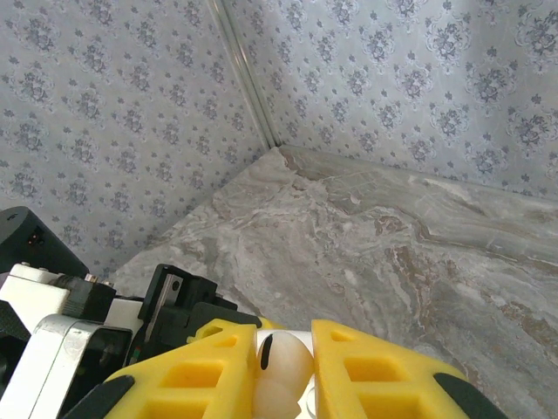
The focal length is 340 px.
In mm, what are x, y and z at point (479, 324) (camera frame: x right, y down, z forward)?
(234, 134, 395)

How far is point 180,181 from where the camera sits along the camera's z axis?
817mm

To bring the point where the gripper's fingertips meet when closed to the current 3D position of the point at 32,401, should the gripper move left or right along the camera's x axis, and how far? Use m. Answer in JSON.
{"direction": "left", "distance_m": 0.089}

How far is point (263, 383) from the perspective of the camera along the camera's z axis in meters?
0.085

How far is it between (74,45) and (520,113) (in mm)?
739

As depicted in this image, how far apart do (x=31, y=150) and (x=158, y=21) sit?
1.151ft

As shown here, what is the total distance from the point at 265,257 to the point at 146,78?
0.449m

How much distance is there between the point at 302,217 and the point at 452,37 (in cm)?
37.2

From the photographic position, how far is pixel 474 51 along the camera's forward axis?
470 mm

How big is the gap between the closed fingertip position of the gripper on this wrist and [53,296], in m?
0.110

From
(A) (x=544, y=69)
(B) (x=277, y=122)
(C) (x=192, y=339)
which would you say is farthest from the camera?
(B) (x=277, y=122)

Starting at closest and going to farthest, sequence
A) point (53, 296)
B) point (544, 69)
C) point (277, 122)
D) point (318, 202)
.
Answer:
point (53, 296)
point (544, 69)
point (318, 202)
point (277, 122)

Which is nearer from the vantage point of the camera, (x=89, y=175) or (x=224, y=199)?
(x=89, y=175)

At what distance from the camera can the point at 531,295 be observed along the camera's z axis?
401mm

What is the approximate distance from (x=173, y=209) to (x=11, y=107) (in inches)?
14.27

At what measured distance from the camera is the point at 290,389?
8.6 cm

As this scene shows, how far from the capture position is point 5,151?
58.3 cm

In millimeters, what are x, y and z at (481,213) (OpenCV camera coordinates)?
(309, 5, 519)

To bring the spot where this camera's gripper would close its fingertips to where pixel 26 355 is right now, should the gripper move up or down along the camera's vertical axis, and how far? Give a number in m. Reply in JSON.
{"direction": "down", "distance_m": 0.019}

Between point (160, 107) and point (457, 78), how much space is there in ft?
1.892

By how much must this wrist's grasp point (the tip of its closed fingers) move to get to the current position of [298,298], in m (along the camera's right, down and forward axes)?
(0.026, 0.097, 0.413)

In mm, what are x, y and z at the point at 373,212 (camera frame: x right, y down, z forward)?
(164, 5, 598)

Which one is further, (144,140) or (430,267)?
(144,140)

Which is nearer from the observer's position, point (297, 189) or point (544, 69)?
point (544, 69)

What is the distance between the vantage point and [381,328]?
16.96 inches

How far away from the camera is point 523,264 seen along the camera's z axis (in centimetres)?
43.3

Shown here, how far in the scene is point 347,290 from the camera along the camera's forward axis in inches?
19.34
